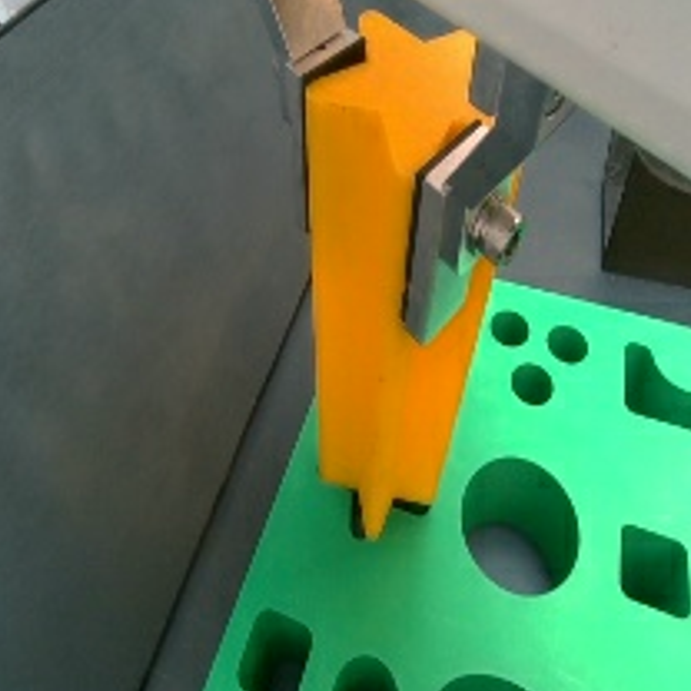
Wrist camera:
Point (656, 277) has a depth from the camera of 379 millimeters.
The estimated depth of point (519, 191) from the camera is 445 millimeters.
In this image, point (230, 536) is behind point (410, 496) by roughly 84 millimeters.
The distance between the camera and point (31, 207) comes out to 269 millimeters.
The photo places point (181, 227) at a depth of 328 millimeters.
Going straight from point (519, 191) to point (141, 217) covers 305 millimeters.
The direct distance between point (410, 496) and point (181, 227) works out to 201 millimeters.
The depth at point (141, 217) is 311 millimeters.
